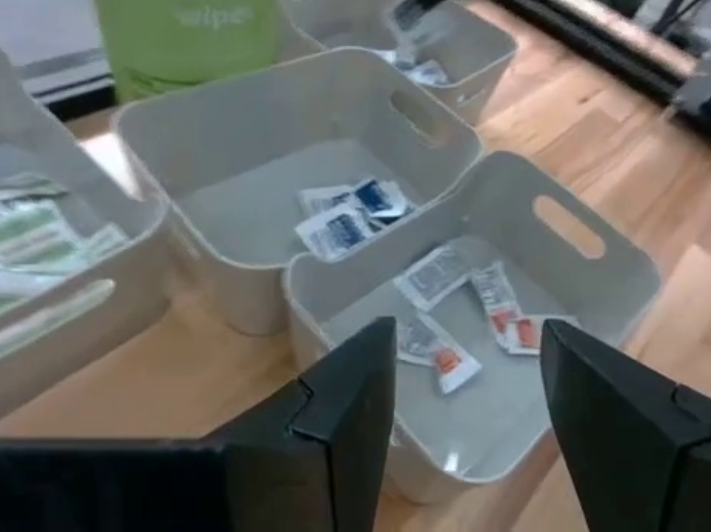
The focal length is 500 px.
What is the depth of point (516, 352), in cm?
32.7
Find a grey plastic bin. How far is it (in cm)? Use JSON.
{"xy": [468, 432], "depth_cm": 28.9}
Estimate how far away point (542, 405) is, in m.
0.312
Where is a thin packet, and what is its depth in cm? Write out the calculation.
Location: (437, 272)
Opposite edges: (420, 260), (447, 295)
Span in the image = √((447 − 420)² + (295 − 260)²) = 44 px
True span ≈ 3.1 cm
Depth = focal length × true span / span in the image = 500 × 3.1 / 44 = 35.2 cm
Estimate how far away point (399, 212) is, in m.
0.359
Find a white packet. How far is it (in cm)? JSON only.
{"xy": [334, 229], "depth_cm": 34.2}
